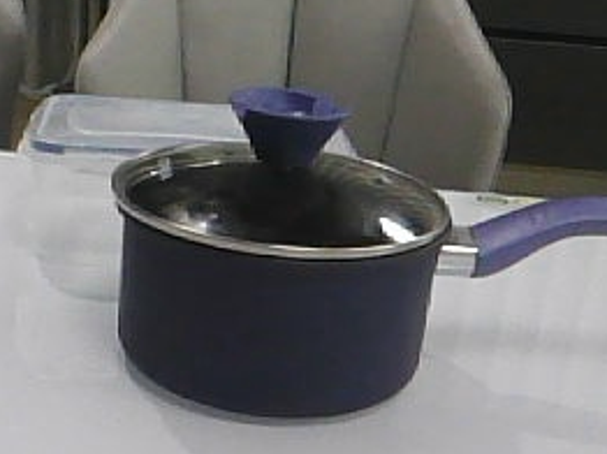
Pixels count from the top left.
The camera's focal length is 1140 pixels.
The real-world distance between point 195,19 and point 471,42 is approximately 318mm.
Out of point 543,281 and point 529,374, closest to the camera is point 529,374.
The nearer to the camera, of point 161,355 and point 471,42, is point 161,355.
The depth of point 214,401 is 544mm.
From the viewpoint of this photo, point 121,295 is 580mm away.
